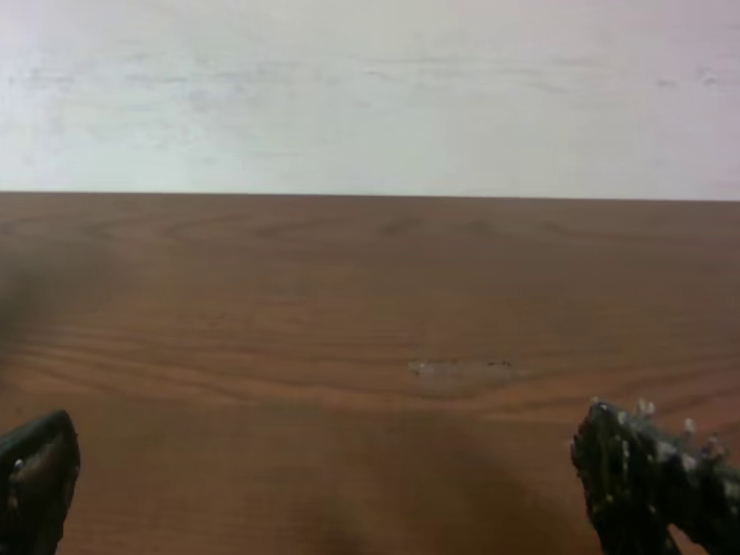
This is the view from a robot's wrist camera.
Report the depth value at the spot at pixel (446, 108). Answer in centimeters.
Roughly 55.4 cm from the viewpoint.
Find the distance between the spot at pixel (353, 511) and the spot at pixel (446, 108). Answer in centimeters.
43.3 cm or so.
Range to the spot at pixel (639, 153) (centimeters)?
Depth: 57.8 cm.
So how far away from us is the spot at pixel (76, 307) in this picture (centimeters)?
I'd say 40.1 cm.
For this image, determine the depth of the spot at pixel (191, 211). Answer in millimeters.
564 mm, roughly.
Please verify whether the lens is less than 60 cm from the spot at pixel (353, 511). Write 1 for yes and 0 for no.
1
